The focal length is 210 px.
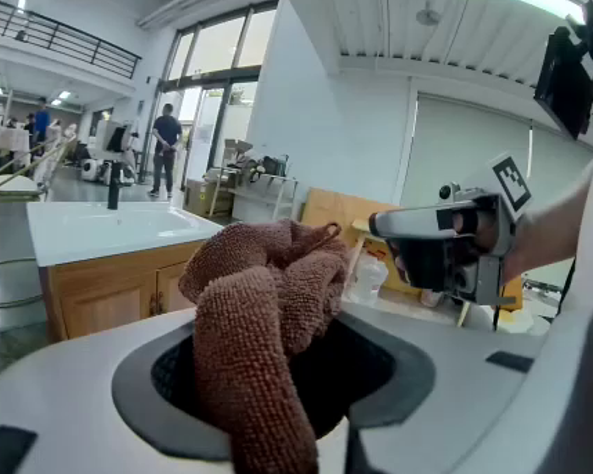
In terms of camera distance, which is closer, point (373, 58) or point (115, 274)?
point (115, 274)

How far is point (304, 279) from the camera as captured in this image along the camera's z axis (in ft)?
0.296

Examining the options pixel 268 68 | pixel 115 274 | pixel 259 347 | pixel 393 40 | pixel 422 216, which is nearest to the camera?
pixel 259 347

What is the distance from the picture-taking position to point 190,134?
149.28 inches

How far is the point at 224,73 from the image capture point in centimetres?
329.1

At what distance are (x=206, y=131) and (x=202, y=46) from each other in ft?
7.669

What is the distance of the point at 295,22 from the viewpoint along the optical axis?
8.259 feet

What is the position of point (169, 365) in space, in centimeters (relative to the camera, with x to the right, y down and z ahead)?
(-4.5, 5.0, 6.6)

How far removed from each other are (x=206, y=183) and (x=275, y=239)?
297.4 centimetres

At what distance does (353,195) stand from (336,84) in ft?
5.457

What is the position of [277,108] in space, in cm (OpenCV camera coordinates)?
(-27.1, -203.3, 291.6)

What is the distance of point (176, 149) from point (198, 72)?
2272 millimetres

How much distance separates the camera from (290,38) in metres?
2.605

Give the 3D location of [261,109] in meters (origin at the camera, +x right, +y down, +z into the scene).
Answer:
(-0.534, -2.083, 2.999)

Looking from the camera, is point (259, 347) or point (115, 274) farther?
point (115, 274)

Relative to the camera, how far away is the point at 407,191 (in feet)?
8.614

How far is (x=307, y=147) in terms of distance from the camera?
2.876 meters

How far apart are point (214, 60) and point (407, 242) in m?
5.227

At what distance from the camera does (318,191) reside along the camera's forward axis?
113.00 inches

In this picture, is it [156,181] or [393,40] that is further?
[156,181]

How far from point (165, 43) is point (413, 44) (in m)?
5.984

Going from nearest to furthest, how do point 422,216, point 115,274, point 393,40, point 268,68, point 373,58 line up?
point 422,216 < point 115,274 < point 393,40 < point 373,58 < point 268,68

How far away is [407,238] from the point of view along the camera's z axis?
0.206m
